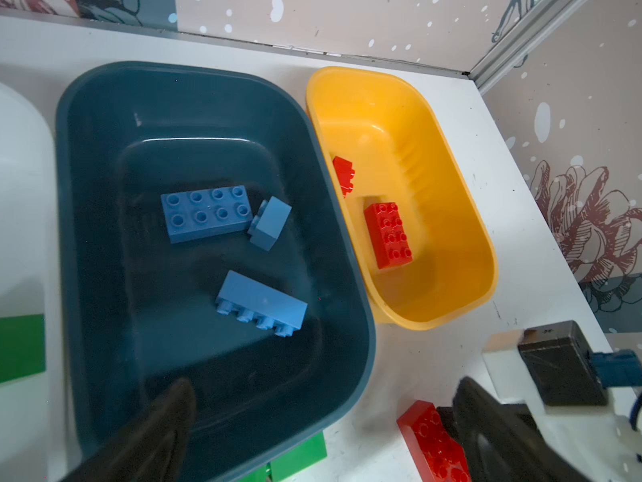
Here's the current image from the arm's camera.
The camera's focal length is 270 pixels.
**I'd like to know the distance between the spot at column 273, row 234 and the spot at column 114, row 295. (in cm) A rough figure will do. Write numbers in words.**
Eleven centimetres

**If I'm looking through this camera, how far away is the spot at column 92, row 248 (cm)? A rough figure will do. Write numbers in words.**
Sixteen centimetres

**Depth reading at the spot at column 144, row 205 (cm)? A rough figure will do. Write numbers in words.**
Twenty-one centimetres

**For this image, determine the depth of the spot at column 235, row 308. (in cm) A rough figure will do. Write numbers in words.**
Twenty centimetres

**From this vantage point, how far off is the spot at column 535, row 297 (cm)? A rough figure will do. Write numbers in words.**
Thirty-eight centimetres

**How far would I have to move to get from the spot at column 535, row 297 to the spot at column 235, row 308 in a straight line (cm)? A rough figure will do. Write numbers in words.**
Forty-one centimetres

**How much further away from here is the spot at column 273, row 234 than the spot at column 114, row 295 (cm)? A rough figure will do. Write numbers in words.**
Four centimetres

